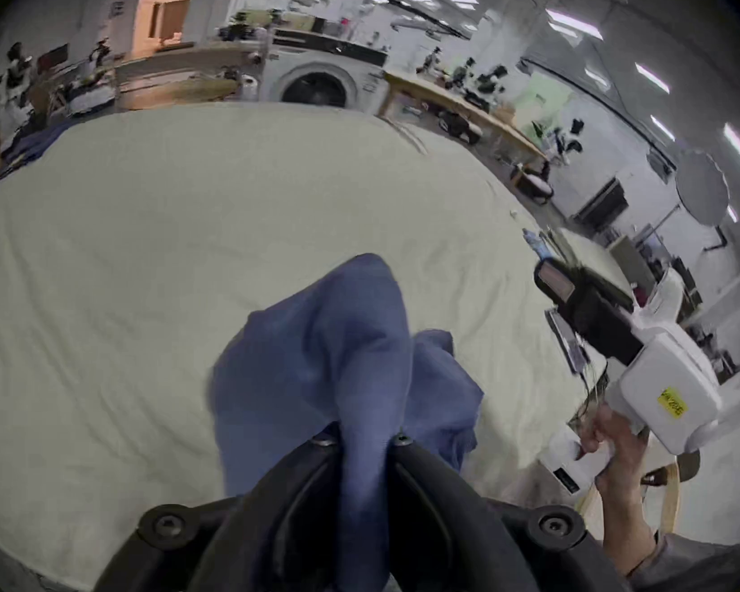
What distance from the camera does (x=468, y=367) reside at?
33.2 cm

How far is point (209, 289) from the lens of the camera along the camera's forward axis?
0.838ft

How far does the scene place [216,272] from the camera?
10.65 inches

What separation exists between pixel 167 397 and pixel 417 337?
0.288m

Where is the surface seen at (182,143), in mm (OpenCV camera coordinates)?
(-403, -342, 397)

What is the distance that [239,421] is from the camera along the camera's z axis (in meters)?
0.188

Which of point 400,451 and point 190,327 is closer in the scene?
point 400,451

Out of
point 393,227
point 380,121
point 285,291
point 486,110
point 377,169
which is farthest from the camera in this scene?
point 486,110

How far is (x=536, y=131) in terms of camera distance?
279.8 centimetres

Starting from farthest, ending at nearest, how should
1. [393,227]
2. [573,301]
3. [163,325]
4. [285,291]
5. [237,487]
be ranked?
[393,227]
[285,291]
[163,325]
[573,301]
[237,487]

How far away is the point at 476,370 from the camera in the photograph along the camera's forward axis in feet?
1.097

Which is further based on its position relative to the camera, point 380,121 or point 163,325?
point 380,121

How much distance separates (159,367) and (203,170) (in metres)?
0.363

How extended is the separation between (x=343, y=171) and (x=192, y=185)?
29.9 centimetres

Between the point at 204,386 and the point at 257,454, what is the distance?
82 mm

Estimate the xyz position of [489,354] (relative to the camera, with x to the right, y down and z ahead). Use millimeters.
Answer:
(185, 88, 362)

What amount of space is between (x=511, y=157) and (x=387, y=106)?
14.284 feet

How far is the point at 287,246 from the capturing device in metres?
0.333

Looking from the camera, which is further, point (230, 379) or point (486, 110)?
point (486, 110)

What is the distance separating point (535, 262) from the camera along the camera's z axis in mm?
634

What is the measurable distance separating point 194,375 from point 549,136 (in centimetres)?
457.1

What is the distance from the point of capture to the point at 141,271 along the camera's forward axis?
22.8 centimetres

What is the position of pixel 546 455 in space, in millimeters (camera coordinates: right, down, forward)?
(287, 249, 294)
